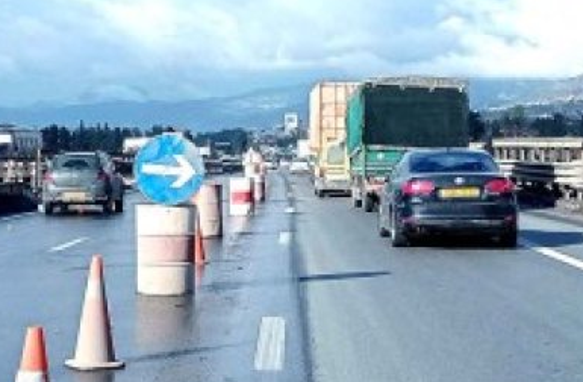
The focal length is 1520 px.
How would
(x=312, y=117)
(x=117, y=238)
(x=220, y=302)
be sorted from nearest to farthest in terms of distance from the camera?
(x=220, y=302)
(x=117, y=238)
(x=312, y=117)

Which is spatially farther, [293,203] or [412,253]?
[293,203]

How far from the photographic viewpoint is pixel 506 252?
75.0 feet

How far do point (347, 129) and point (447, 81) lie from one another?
325 cm

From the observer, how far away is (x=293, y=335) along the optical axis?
43.1ft

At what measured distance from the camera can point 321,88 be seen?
57.5 metres

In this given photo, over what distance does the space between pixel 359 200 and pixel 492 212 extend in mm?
17374

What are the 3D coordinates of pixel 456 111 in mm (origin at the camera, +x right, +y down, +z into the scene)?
(4252, -2064, 39665)

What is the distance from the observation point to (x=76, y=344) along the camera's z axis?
12402mm

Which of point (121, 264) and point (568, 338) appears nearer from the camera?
point (568, 338)

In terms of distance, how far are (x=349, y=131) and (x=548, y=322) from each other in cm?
2940

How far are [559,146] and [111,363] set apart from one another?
194 ft

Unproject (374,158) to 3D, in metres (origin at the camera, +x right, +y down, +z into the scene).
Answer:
(2.09, -0.82, 38.49)

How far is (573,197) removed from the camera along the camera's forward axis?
41652mm

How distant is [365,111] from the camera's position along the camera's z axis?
39.3 metres

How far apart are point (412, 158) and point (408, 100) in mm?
14781

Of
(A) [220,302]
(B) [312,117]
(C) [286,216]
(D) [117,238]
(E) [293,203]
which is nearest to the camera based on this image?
(A) [220,302]

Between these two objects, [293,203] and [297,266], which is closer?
[297,266]

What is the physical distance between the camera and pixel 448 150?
2519 cm

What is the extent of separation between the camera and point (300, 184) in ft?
248

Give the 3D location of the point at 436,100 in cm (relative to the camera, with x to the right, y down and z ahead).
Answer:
(376, -235, 3980)

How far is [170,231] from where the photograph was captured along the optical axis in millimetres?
16356

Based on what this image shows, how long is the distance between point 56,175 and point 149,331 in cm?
2708
